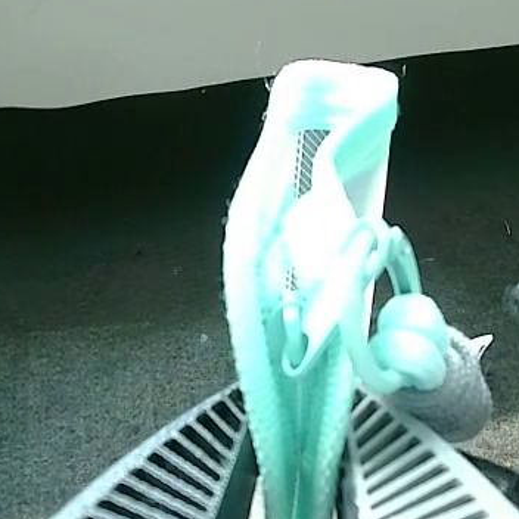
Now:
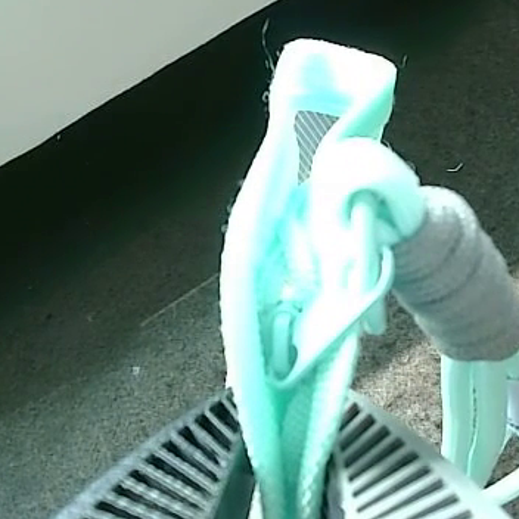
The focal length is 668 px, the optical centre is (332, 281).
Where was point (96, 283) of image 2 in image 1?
[194, 242]
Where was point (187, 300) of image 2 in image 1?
hidden
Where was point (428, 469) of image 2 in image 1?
on the gripper
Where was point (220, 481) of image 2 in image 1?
on the gripper
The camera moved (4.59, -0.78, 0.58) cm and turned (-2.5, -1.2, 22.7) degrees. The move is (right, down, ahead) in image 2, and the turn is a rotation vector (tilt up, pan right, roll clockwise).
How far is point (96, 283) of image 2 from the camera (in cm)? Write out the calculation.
Match in image 1: (194, 242)
Lens distortion: small
Without the rotation = (194, 242) rotated by (2.5, 1.2, -22.7) degrees = (198, 267)
Disparity in x = 198 - 96 = 102 px
Pixels from centre = 198 - 332 = -134 px
Depth = (focal length × move right - pixels from centre × move ahead) / disparity = (668 × 4.59 - (-134) × 0.58) / 102 = (3066.12 - (-77.72)) / 102 = 3143.84 / 102 = 30.8 cm
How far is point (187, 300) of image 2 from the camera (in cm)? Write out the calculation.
Match in image 1: hidden, so can't triangulate
Estimated depth ≈ 29.9 cm
